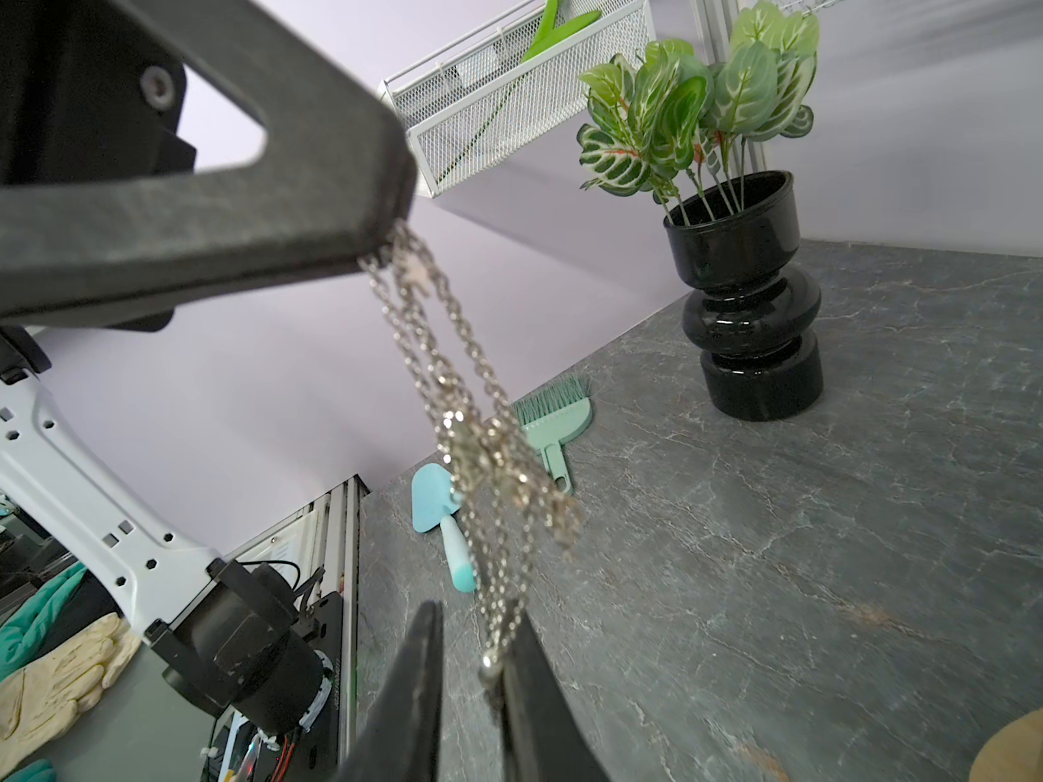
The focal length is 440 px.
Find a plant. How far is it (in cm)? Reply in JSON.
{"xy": [681, 115], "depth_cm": 30.2}
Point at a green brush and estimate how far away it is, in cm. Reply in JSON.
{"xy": [555, 414], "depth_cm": 53.7}
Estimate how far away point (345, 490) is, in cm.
64.1
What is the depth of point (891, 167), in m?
0.49
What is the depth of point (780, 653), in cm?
25.5
